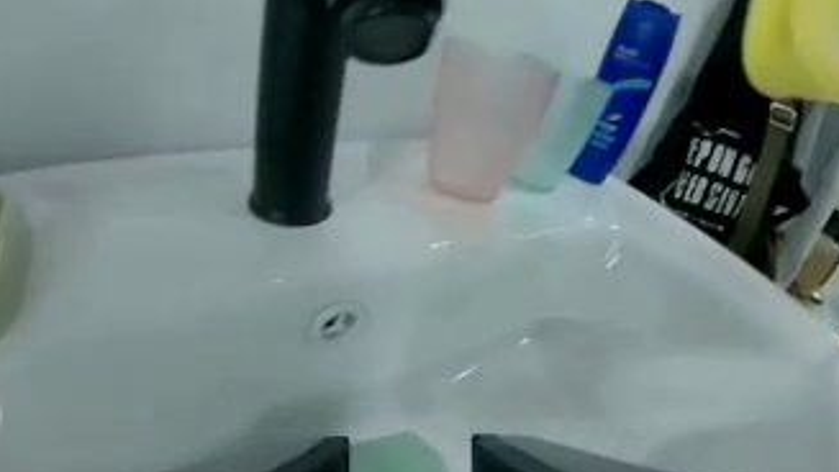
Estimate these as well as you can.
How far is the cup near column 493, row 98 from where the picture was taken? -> 225 mm.
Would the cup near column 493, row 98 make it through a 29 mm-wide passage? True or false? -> False.
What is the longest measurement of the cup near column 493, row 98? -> 96 mm.
